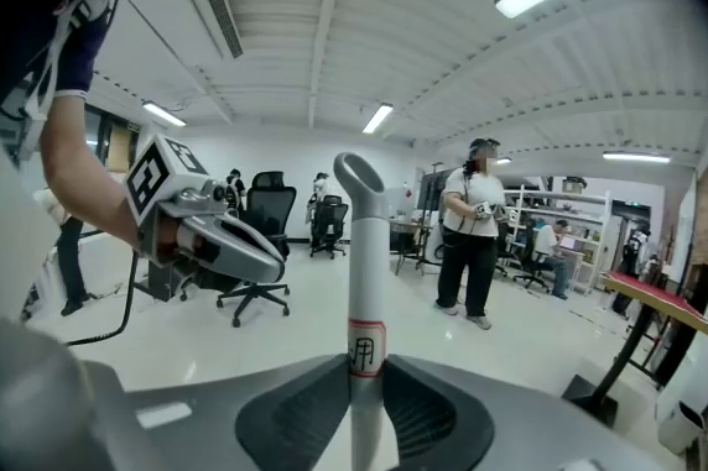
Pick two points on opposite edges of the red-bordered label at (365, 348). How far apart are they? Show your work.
Real size: about 2.1 cm
Edges: (349, 348), (385, 348)
Size in the image = 385 - 349 = 36 px
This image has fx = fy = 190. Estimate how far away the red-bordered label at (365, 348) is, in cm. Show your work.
Distance = focal length * real size / size in the image = 190 * 2.1 / 36 = 11.1 cm
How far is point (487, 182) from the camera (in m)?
1.264
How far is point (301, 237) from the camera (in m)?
3.938
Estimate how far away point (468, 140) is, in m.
3.281
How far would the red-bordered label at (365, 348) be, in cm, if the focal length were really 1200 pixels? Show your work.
Distance = focal length * real size / size in the image = 1200 * 2.1 / 36 = 70.0 cm
